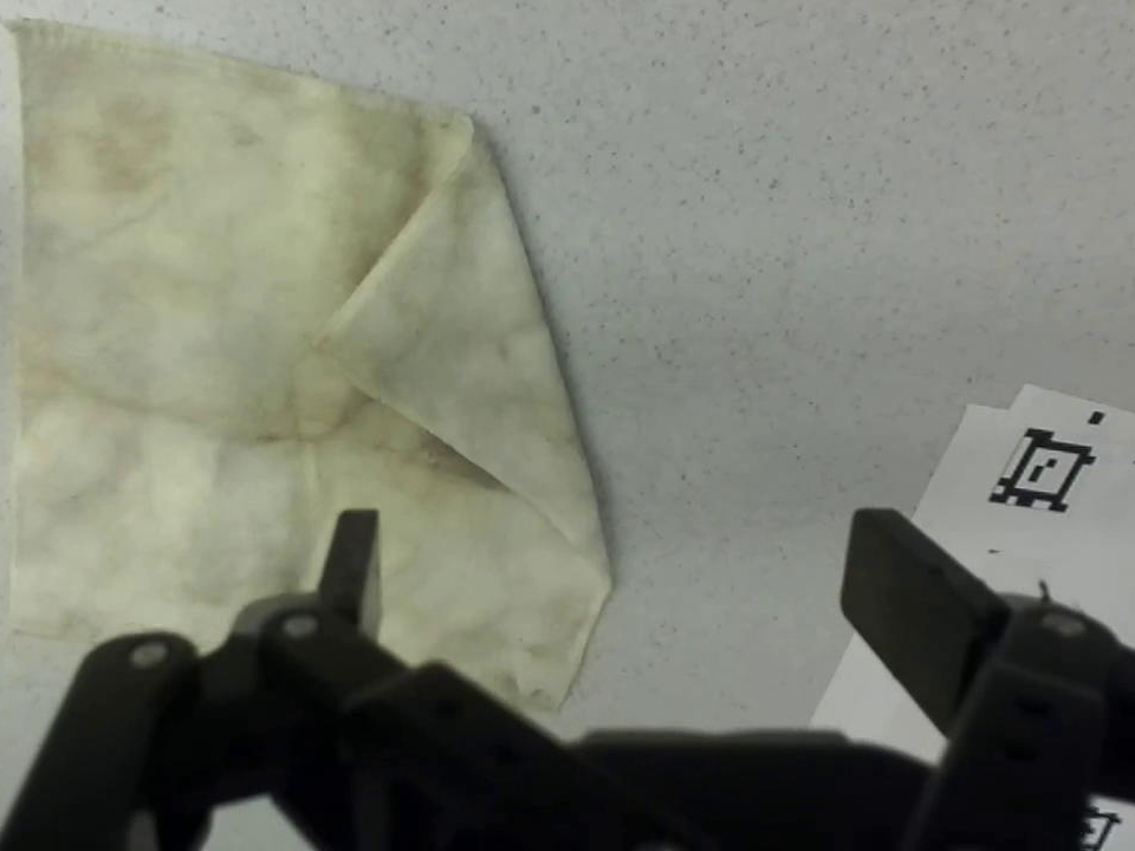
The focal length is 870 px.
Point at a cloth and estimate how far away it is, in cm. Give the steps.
Pixel: (188, 296)
Opposite edges: (15, 324), (574, 414)
Size in pixels = sqrt((574 - 15)**2 + (414 - 324)**2) = 566 px
Actual size ~ 23.9 cm
Depth = focal length * actual size / size in pixels = 870 * 23.9 / 566 = 36.7 cm
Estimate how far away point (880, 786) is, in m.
0.09
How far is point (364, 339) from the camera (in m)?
0.36
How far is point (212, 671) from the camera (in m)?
0.11
